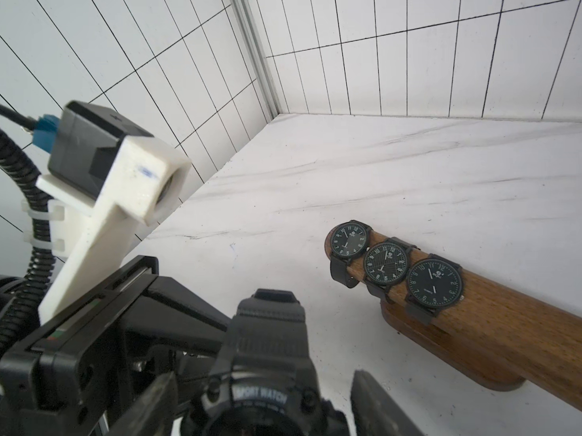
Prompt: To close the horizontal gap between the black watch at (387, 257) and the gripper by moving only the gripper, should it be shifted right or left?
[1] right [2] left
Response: [1]

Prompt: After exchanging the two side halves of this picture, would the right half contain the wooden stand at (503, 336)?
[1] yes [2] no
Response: [2]

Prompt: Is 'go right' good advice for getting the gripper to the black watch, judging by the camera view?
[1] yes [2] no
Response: [1]

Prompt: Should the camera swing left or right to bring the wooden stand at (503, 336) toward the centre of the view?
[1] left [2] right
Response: [2]

